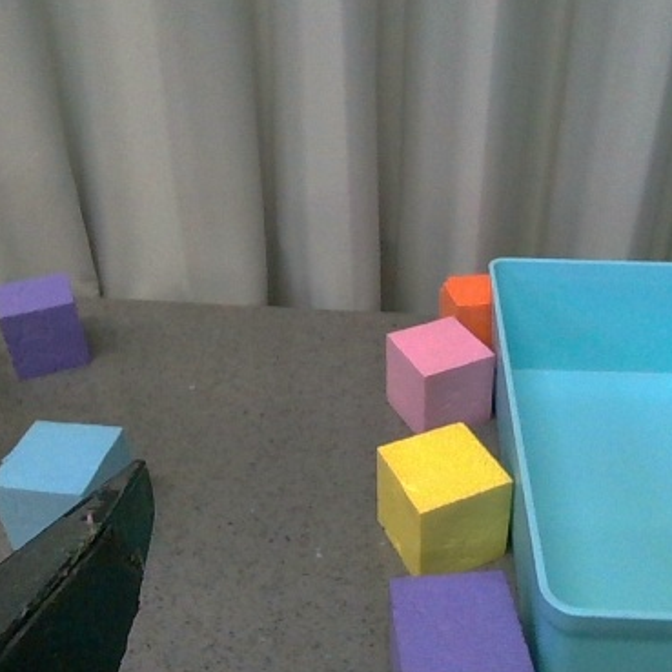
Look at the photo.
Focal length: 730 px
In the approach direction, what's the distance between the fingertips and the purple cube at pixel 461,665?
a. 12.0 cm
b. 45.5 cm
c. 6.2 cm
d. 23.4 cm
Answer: a
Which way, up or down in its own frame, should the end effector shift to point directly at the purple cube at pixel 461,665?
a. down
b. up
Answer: a
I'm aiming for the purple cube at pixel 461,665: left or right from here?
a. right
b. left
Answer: a
